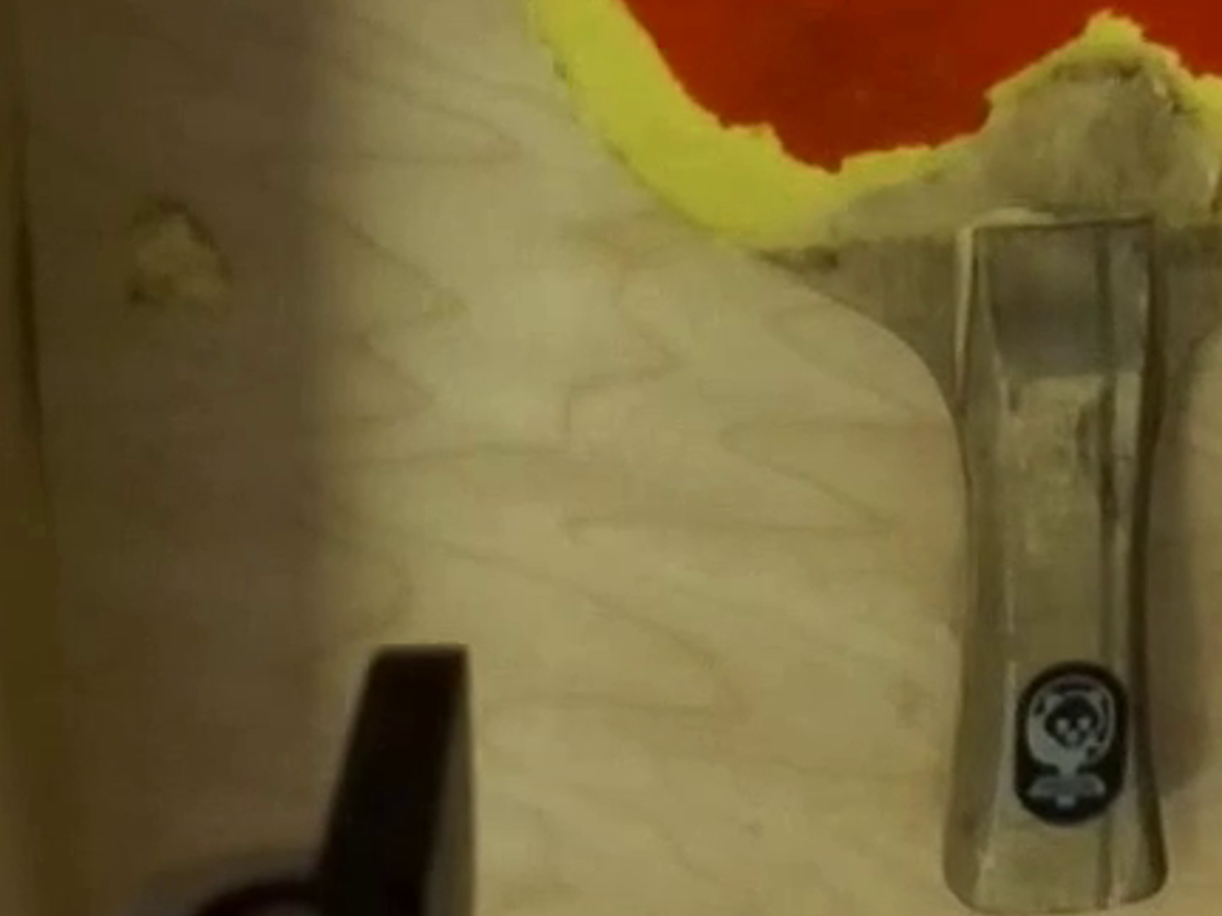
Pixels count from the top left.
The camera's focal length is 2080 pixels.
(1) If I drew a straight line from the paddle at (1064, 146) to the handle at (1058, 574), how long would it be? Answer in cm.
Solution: 5.9 cm
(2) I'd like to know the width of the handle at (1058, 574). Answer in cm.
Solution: 2.5 cm
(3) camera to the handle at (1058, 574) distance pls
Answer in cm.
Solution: 28.7 cm
